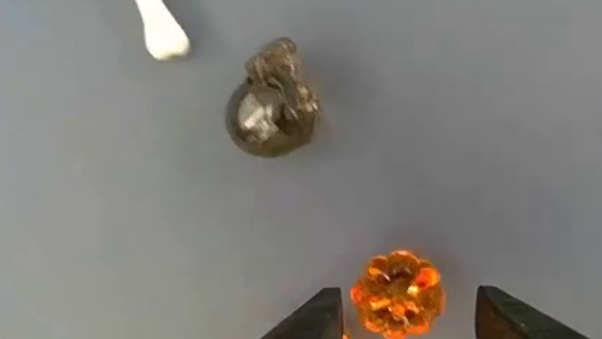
Operator: Viewing this photo on a small screen that starts at the top and scrolls down, which of the white bone @ [157, 19] or the small orange translucent plastic pumpkin @ [397, 294] comes into view first?
Robot: the white bone
Operator: In 'from the camera, the dark grey skull @ [271, 115] is on the ___ of the small orange translucent plastic pumpkin @ [397, 294]', which option is correct, left or right?
Robot: left
Operator: Working up from the photo's lower edge, would the white bone @ [157, 19] be met later than the small orange translucent plastic pumpkin @ [397, 294]?
Robot: yes
Operator: Going left to right through the image, is the dark grey skull @ [271, 115] the first of the dark grey skull @ [271, 115] and the white bone @ [157, 19] you would count?
Robot: no
Operator: Should a planner that only sees the left half of the picture be able to grasp the small orange translucent plastic pumpkin @ [397, 294]?
Robot: no
